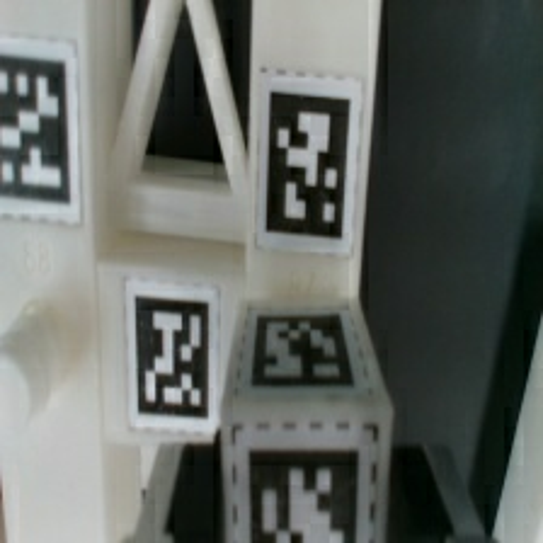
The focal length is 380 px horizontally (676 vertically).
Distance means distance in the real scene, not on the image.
Input: How far do you reckon the point at (x=495, y=403) is from the point at (x=161, y=32)?
Output: About 205 millimetres.
Input: distance from camera to the point at (x=495, y=403)?
Output: That's 216 millimetres.
Input: Assess if the point at (x=437, y=139) is at a larger distance from the camera than the point at (x=134, y=316). Reply YES or NO.
Output: YES.
Input: How far is the point at (x=134, y=316) from the point at (x=170, y=119)?
Output: Estimated: 95 millimetres.
Input: Which object has the greater depth, the point at (x=170, y=119) or the point at (x=161, y=32)?
Output: The point at (x=170, y=119) is deeper.
Input: Find out if the point at (x=163, y=37) is farther than 50 millimetres from the camera
Reply YES or NO.
Output: YES.
Input: Need depth of the point at (x=204, y=42) from the camera.
Output: Looks like 111 millimetres.
Input: what's the real distance the point at (x=437, y=139) to the point at (x=204, y=42)
Output: I get 129 millimetres.
